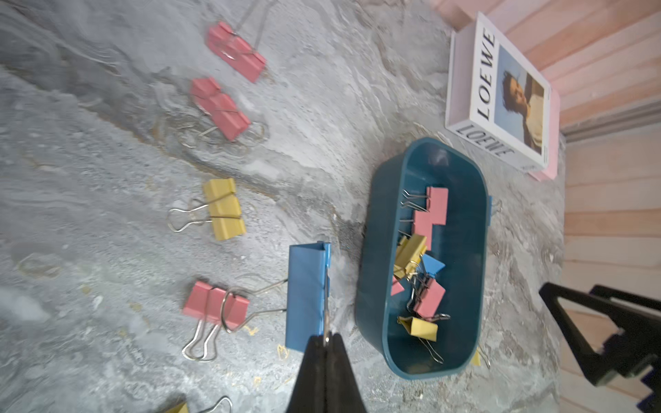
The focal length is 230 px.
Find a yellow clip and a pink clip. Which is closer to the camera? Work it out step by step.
Yellow clip: at (418, 327), depth ≈ 29.3 cm
Pink clip: at (226, 43), depth ≈ 21.0 cm
Compare the depths: 21.0 < 29.3
Answer: pink clip
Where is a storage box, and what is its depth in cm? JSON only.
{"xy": [499, 92], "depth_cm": 38.1}
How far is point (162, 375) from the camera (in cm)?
19.1
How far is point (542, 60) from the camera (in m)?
0.471
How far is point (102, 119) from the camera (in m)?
0.180
